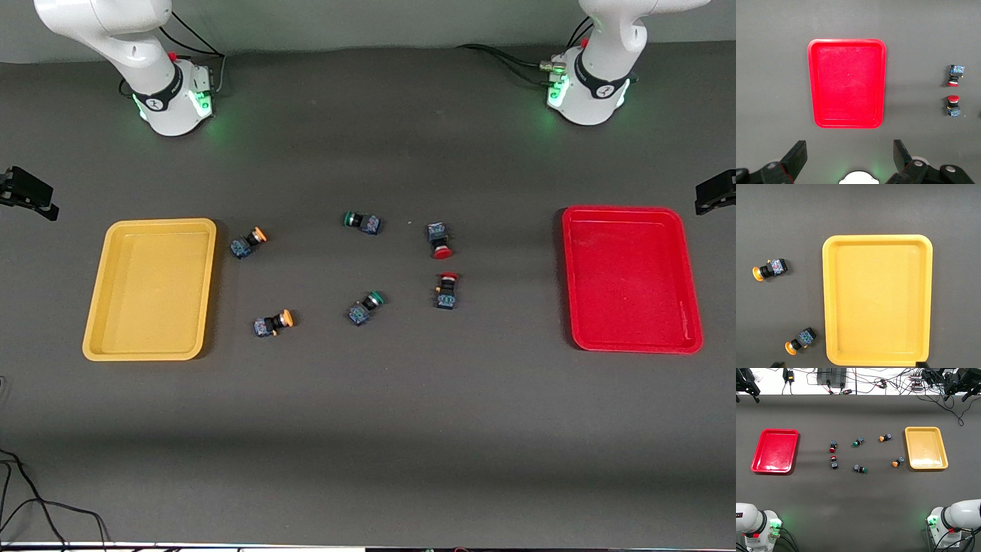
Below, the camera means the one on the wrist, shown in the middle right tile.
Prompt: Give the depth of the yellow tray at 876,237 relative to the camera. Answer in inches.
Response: 20.6 in, roughly.

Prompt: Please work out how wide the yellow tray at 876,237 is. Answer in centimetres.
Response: I'd put it at 26.7 cm.

